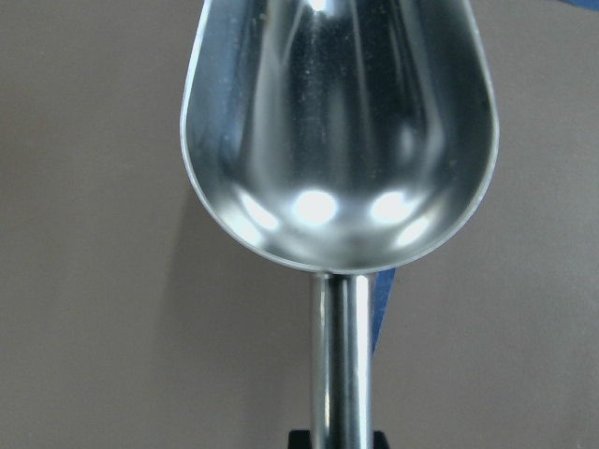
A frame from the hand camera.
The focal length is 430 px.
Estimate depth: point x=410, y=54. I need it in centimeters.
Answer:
Looks like 13.6 cm.
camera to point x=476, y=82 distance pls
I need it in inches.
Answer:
It's about 5.4 in away.
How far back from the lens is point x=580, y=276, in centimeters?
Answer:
Roughly 23.6 cm.
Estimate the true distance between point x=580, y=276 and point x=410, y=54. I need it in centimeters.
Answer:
About 17.6 cm apart.
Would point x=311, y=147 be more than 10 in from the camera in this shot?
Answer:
No.
